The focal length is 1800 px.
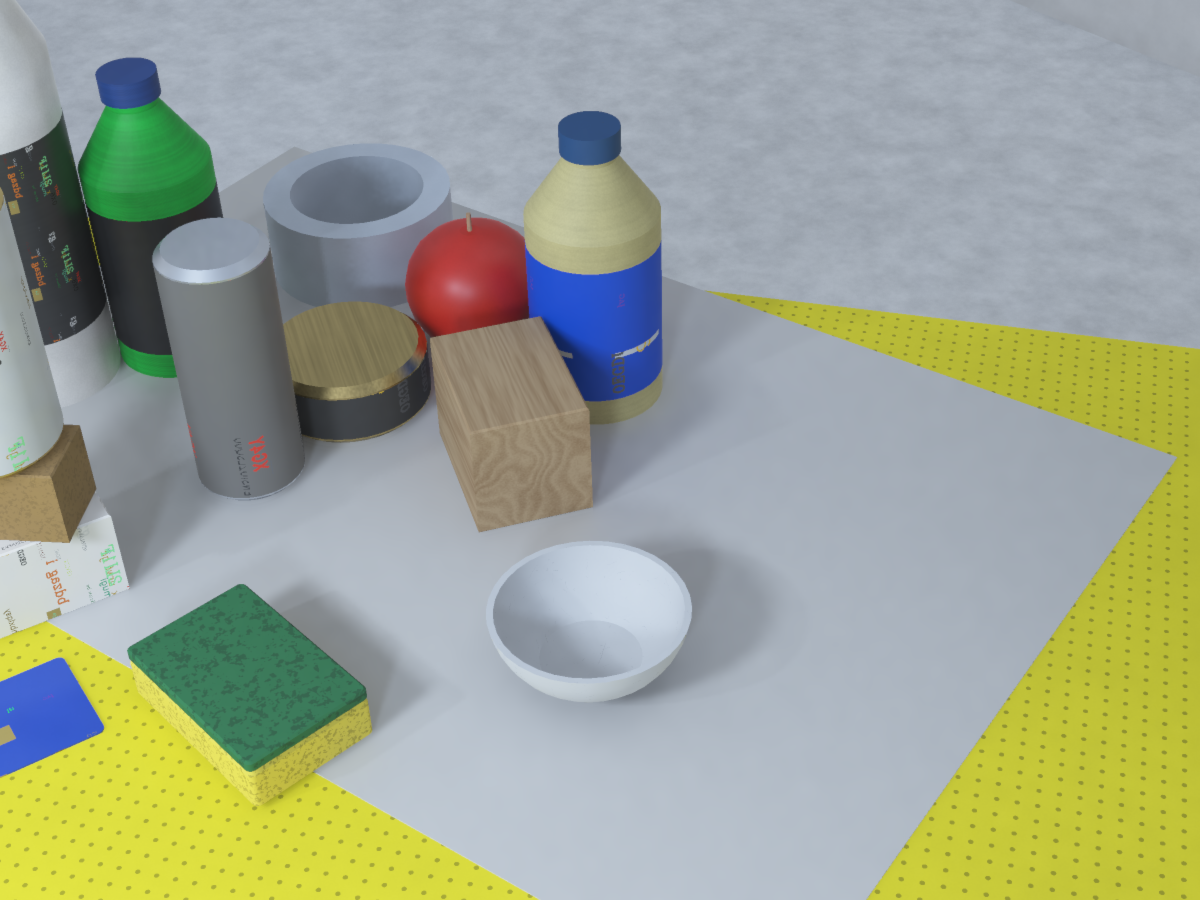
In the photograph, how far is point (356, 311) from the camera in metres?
0.948

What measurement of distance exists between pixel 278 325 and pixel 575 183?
0.510ft

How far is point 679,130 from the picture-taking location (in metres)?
3.066

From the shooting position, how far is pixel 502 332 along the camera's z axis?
884 mm

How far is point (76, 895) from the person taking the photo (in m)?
0.699

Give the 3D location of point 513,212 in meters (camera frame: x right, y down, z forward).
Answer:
(-0.138, -0.379, 2.869)

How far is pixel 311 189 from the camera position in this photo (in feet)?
3.442

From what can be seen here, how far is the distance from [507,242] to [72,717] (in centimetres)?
33.4

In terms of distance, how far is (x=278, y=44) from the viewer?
11.052 ft

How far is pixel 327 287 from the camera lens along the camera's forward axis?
100.4 cm

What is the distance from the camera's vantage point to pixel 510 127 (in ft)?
10.140

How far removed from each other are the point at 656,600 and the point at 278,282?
36.0 centimetres

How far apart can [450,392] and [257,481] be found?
10.6 centimetres

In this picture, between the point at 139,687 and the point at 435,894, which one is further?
the point at 139,687

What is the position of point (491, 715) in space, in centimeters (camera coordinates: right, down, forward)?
(-4.6, 11.3, 76.7)

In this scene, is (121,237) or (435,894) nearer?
(435,894)

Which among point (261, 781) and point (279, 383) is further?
point (279, 383)
